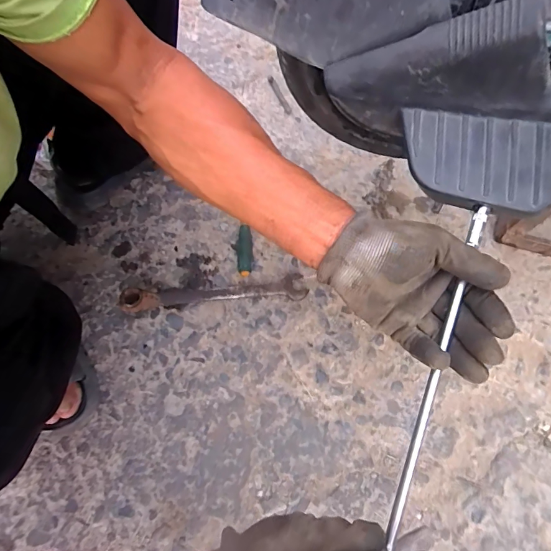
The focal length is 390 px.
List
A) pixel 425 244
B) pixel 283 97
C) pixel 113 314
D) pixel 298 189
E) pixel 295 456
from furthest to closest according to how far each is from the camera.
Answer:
1. pixel 283 97
2. pixel 113 314
3. pixel 295 456
4. pixel 298 189
5. pixel 425 244

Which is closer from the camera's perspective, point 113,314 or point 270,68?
point 113,314

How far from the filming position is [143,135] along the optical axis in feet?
1.16

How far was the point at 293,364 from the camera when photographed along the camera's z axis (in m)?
0.57

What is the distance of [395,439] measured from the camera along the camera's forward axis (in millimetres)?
536

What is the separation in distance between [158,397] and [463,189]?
18.27 inches

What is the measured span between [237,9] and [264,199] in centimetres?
16.7

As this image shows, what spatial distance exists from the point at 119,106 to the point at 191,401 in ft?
1.27

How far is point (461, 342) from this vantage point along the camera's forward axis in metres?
0.30

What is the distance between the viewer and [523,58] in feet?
0.88

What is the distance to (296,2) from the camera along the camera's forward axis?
31.0cm

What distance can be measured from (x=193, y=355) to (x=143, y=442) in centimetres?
13.1

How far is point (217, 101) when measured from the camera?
1.110ft

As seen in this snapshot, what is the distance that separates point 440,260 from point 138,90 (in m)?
0.28

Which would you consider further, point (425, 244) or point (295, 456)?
point (295, 456)

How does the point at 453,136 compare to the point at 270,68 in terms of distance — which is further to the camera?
the point at 270,68

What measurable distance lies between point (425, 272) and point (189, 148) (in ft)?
0.74

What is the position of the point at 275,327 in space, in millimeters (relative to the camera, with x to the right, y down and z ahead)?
(0, 78, 582)

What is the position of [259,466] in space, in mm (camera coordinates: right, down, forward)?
(-22, 256, 517)

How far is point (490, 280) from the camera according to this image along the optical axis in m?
0.30

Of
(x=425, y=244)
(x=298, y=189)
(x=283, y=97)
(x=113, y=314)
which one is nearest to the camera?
(x=425, y=244)

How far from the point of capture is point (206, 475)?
1.677ft

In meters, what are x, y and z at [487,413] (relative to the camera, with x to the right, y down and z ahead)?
(0.302, 0.197, 0.550)
